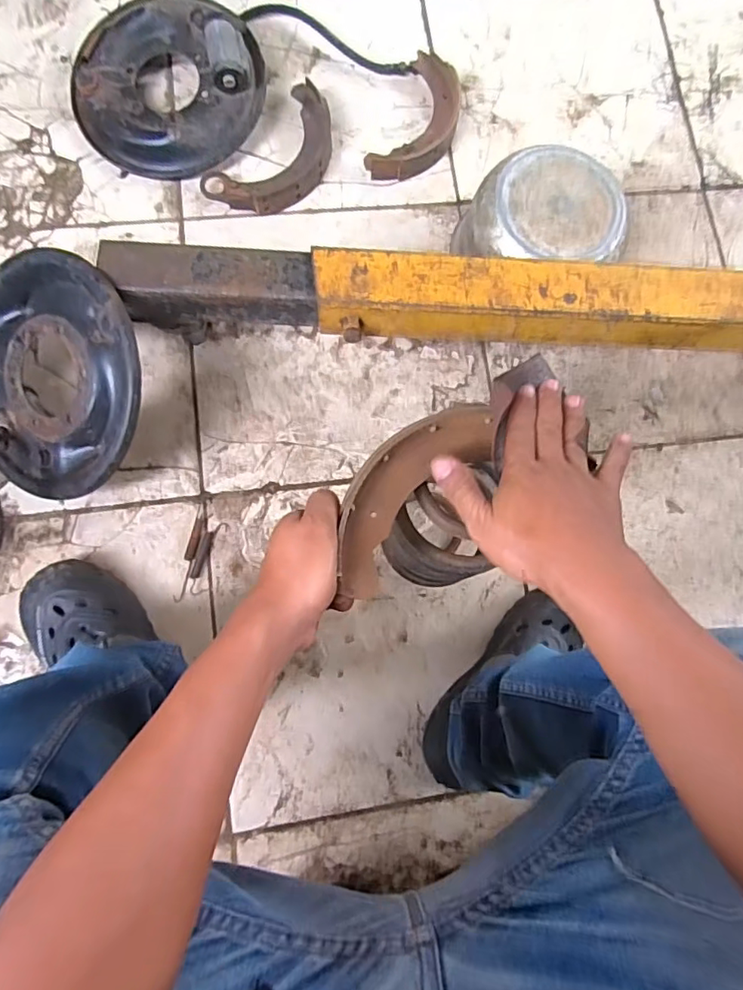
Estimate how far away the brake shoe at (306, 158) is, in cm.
79.2
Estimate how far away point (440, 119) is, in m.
0.801
